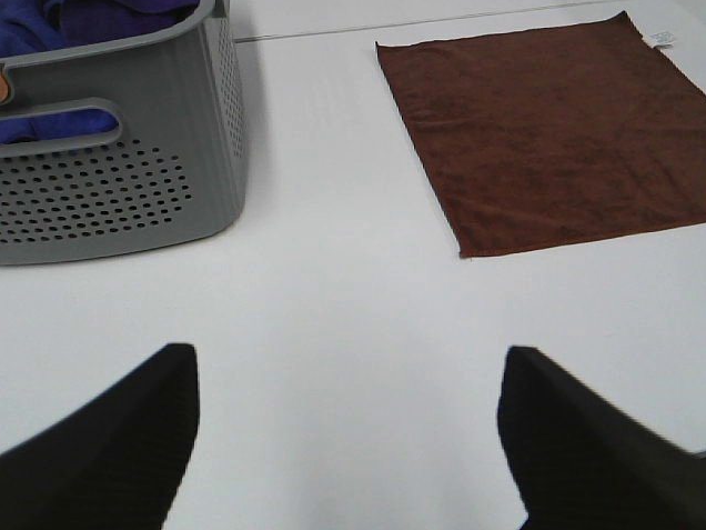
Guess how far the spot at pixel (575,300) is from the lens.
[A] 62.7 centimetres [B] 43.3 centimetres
[B] 43.3 centimetres
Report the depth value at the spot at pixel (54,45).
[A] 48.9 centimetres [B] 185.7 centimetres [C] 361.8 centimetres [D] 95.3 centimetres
[A] 48.9 centimetres
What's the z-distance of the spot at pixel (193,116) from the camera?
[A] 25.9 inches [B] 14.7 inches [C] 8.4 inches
[B] 14.7 inches
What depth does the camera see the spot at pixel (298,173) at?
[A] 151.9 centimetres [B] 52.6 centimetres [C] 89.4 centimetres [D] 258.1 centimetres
[B] 52.6 centimetres
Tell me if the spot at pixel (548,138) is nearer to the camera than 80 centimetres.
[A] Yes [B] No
[A] Yes
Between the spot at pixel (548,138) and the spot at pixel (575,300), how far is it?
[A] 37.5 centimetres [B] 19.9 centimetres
[B] 19.9 centimetres
